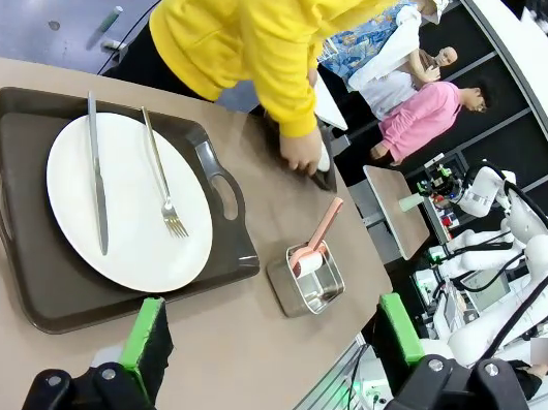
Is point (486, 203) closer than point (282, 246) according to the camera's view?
No

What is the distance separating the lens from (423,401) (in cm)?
8.3

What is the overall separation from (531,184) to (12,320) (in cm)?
428.1

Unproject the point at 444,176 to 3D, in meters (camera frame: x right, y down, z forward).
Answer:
(0.565, -0.095, 1.160)

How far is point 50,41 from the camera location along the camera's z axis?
150.7cm

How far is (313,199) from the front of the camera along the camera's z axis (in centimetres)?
96.8

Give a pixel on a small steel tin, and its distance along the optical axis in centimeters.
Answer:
(280, 283), 63.1 centimeters

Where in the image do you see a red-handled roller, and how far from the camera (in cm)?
(322,230), 68.7 cm

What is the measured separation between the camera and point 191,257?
495mm

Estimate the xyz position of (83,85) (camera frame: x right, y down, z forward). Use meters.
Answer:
(-0.281, -0.177, 0.485)

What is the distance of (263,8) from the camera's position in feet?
1.850

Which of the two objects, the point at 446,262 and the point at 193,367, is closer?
the point at 193,367

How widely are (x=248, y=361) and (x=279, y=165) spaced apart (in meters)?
0.505

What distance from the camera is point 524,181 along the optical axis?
3.377 m

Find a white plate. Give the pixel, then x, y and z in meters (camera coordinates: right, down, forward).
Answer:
[128, 228], at (-0.180, 0.030, 0.441)

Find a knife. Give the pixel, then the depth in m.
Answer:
(97, 177), 0.423 m

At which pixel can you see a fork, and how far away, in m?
(166, 201), 0.510 m

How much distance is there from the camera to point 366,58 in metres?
2.272

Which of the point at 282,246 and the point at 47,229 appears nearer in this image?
the point at 47,229

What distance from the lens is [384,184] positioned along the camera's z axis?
2281mm

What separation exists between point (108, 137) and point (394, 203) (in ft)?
6.721

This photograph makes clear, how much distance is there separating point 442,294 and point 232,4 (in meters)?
2.090
